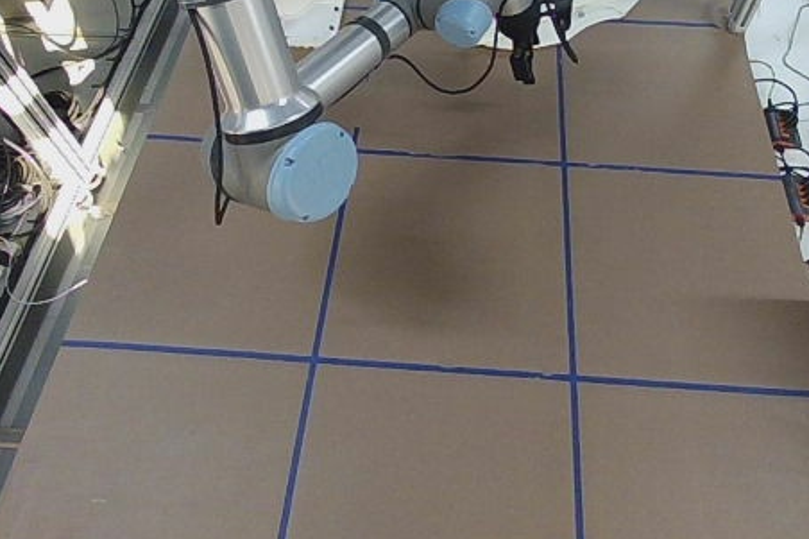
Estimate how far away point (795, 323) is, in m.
1.055
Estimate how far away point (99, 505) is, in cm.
90.5
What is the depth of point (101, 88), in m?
2.276
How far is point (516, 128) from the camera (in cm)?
128.2
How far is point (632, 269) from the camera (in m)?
1.108
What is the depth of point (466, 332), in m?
1.046
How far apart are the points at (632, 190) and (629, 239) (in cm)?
10.2
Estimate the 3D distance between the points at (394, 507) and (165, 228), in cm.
60.6
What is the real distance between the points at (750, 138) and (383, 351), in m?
0.802
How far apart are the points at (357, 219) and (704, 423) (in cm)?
63.7
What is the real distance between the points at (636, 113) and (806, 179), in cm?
34.7
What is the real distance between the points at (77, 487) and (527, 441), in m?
0.631
